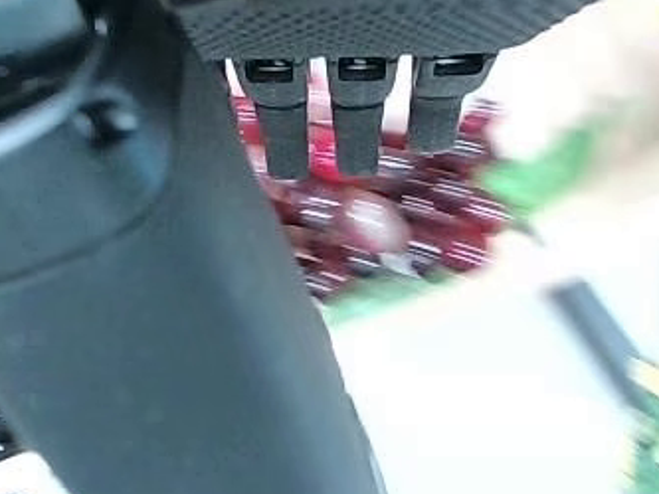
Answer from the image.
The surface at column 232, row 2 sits 2.6 inches from the camera.
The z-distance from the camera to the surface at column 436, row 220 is 11.5 inches.
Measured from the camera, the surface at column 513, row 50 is 11.4 inches away.
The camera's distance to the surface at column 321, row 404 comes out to 3.1 inches.
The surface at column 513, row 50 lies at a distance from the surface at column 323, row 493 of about 10.3 inches.
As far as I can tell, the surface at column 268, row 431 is 2.8 inches from the camera.
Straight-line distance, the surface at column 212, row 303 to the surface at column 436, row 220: 9.4 inches.
